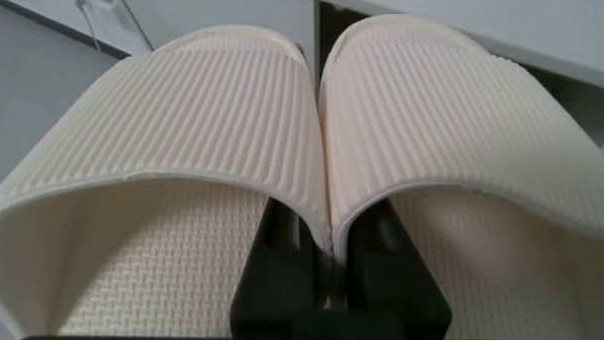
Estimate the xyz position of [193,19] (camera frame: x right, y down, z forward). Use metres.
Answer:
(-0.299, -0.416, 0.890)

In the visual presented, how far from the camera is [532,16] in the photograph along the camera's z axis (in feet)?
0.961

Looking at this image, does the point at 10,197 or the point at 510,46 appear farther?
the point at 510,46

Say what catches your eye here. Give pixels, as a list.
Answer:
- cream slippers (206,120)

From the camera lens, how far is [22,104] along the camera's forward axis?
4.815 feet

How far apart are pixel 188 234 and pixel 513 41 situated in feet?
1.004

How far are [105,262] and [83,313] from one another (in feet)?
0.059

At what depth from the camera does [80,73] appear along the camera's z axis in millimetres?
1561

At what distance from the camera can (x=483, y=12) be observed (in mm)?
298

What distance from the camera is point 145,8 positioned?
96.1 cm

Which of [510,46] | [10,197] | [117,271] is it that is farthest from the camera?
[510,46]

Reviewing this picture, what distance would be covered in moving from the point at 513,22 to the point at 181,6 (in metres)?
0.835

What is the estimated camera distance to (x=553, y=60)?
0.270 m

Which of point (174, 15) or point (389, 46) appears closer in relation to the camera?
point (389, 46)

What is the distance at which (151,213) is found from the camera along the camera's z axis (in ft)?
0.425

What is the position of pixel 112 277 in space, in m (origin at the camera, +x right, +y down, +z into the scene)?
(-0.070, 0.040, 0.120)

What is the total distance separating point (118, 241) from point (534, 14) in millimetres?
369

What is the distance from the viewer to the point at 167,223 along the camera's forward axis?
0.129 meters
